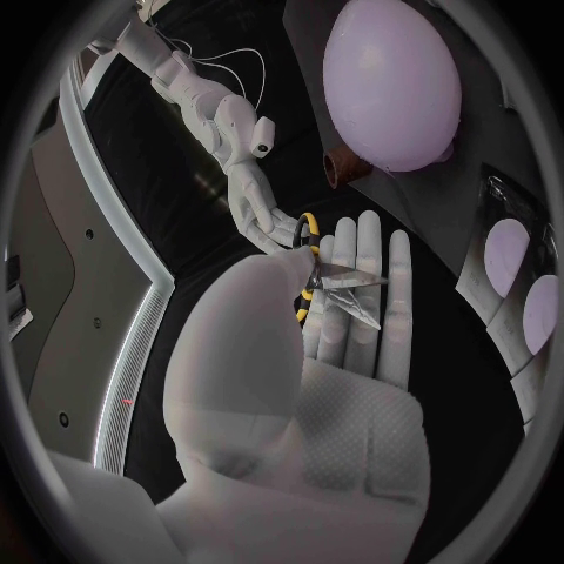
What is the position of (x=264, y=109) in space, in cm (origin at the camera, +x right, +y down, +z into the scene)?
(-12.6, -95.9, 85.5)

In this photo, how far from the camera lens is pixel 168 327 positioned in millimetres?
1159

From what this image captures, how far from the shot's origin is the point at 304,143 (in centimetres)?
100.2

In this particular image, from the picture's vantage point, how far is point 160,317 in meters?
1.265

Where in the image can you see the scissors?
(337, 286)

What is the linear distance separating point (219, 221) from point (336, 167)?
118.9 cm

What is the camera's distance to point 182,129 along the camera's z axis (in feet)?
2.686

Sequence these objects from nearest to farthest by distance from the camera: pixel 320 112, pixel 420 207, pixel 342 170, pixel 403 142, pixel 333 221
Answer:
pixel 403 142 → pixel 420 207 → pixel 342 170 → pixel 320 112 → pixel 333 221

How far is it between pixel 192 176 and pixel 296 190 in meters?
0.847

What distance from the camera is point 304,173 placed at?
1.129 meters

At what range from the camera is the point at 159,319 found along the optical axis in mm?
1251

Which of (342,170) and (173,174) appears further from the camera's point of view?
(173,174)

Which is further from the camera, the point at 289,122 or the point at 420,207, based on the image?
the point at 289,122

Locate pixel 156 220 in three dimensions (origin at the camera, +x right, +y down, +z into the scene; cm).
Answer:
(-119.2, -47.3, 118.5)

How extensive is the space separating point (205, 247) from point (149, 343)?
35.14 inches

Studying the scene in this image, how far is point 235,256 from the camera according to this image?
1.239 m

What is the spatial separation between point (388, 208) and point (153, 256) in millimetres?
1877

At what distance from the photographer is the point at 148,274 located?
4.051 ft
